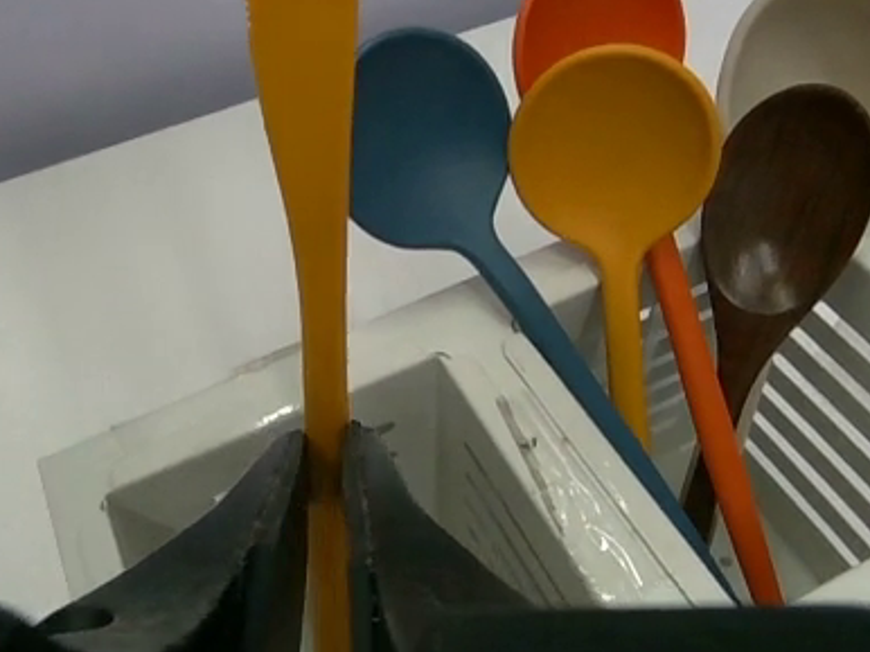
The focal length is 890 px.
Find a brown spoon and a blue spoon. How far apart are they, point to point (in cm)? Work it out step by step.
Brown spoon: at (792, 199), depth ≈ 18.4 cm
Blue spoon: at (431, 109), depth ≈ 17.7 cm
Offset in the image plane ≈ 7.7 cm
Depth offset = 18.4 - 17.7 = 0.7 cm
Straight-line distance = sqrt(offset in the image plane^2 + depth offset^2) = sqrt(7.7^2 + 0.7^2) = 7.7 cm
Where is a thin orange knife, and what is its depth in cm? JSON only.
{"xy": [321, 7], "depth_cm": 8.8}
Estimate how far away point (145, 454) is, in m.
0.179
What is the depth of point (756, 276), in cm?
19.1
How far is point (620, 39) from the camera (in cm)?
18.5
